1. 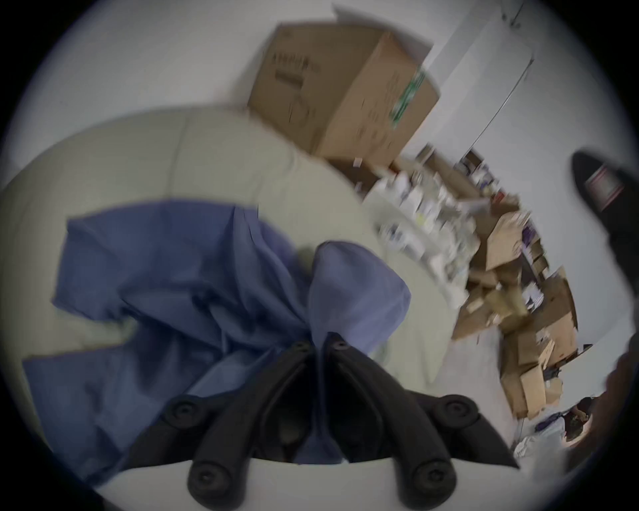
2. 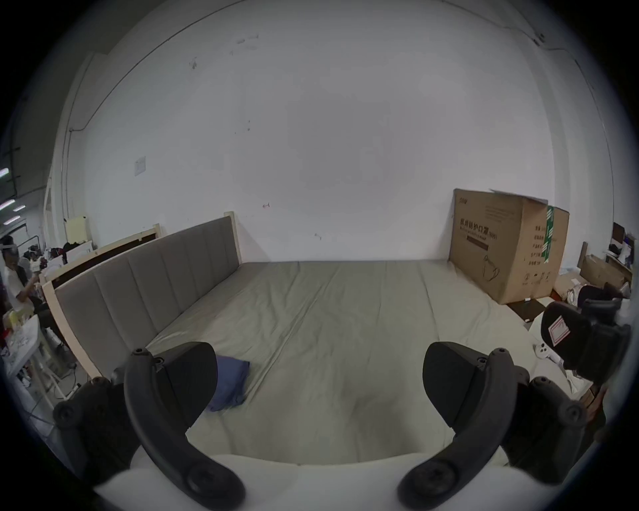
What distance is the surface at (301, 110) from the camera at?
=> 37.1 in
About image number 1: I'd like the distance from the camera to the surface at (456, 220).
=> 21.6 in
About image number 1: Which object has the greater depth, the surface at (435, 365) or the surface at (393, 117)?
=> The surface at (393, 117)
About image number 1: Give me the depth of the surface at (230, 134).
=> 16.8 in
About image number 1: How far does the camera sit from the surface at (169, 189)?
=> 9.4 in
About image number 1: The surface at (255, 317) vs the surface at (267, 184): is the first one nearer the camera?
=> Yes
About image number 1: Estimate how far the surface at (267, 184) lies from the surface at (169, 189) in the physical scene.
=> 7.3 in
